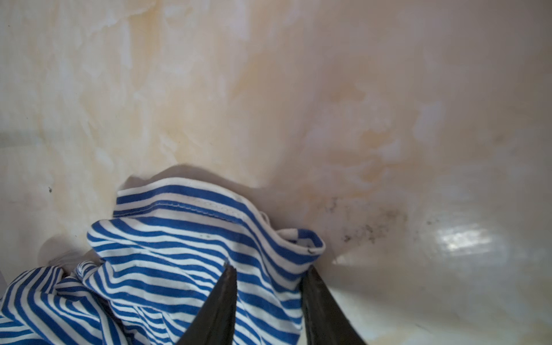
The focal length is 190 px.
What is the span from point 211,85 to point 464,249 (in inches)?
4.78

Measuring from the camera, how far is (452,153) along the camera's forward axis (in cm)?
6.3

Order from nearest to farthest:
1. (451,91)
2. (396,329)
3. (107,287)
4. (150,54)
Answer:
1. (451,91)
2. (396,329)
3. (150,54)
4. (107,287)

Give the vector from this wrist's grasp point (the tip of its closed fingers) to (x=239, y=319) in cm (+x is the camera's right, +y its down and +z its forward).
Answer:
(-1.6, 3.1, 1.4)

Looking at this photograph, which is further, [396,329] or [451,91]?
[396,329]

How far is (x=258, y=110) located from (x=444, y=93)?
0.220ft

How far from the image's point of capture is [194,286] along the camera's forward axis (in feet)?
0.415

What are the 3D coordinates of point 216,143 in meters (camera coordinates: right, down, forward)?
(-0.028, -0.011, 0.105)

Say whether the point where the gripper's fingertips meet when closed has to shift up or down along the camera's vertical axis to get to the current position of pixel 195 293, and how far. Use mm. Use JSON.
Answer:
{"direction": "down", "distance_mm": 29}

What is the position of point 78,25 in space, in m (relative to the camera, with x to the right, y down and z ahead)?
(-0.135, -0.093, 0.137)

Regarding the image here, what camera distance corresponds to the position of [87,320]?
185 millimetres

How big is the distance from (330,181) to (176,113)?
9.2 centimetres

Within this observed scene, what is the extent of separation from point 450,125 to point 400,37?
0.102ft

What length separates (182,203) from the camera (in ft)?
0.374

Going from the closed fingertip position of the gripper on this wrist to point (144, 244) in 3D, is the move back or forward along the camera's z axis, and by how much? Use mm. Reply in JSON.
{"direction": "forward", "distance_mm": 30}

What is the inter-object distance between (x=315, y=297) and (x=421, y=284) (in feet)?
0.141

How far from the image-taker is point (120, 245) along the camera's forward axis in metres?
0.134

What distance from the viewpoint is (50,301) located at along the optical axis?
185mm

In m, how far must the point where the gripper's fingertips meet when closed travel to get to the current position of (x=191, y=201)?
0.056

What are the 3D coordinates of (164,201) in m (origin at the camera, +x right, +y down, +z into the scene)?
(-0.065, 0.021, 0.120)

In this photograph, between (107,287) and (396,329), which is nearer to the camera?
(396,329)

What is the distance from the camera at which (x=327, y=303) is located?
6.7 cm

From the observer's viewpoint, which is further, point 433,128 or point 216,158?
point 216,158

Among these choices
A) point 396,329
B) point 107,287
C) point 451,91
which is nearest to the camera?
point 451,91

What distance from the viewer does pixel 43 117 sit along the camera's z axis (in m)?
0.192

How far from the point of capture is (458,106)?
0.060 meters

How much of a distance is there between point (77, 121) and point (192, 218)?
0.145 meters
